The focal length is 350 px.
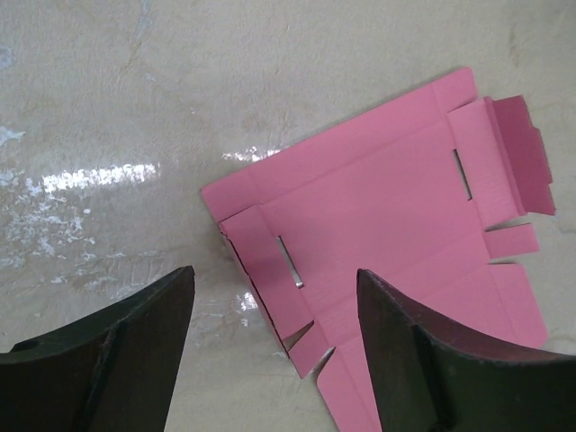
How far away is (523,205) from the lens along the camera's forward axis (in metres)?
0.224

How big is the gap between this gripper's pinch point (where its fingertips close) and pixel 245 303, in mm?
68

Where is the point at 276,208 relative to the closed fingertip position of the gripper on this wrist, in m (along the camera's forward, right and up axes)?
(0.056, -0.002, 0.031)

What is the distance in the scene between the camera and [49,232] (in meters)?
0.184

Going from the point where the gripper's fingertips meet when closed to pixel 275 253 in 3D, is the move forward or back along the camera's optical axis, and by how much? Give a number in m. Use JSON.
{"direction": "forward", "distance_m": 0.059}

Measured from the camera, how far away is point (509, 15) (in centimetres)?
21.7

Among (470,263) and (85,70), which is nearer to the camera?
(85,70)

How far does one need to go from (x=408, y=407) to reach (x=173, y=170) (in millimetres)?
159

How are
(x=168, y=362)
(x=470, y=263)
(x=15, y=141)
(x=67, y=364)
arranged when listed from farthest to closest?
(x=470, y=263) > (x=15, y=141) > (x=168, y=362) > (x=67, y=364)

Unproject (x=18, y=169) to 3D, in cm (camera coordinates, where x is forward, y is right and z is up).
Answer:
(17.8, -14.1, 2.5)

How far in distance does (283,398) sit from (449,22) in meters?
0.253

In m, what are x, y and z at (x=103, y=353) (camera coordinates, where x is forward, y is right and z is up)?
(0.075, -0.041, -0.029)

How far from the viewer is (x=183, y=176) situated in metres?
0.193

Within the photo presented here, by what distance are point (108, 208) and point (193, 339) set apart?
0.290 ft

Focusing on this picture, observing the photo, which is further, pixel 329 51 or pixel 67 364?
pixel 329 51

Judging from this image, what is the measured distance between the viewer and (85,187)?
0.184 m

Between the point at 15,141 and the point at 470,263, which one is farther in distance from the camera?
the point at 470,263

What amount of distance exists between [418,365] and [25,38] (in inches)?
8.76

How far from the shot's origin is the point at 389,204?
217 millimetres

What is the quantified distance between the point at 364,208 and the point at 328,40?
0.326ft

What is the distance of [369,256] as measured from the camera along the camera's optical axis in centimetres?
21.8

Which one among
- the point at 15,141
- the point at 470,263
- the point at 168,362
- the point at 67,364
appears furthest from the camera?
the point at 470,263

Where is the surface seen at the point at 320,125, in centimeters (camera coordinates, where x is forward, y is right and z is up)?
(20.4, 1.6, 5.4)

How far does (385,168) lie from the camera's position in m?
0.214

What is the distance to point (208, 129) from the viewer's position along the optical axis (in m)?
0.192

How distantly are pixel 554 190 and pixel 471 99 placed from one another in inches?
3.53

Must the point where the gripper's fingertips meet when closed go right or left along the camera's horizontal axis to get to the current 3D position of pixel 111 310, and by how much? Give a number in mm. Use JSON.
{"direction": "left", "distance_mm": 42}
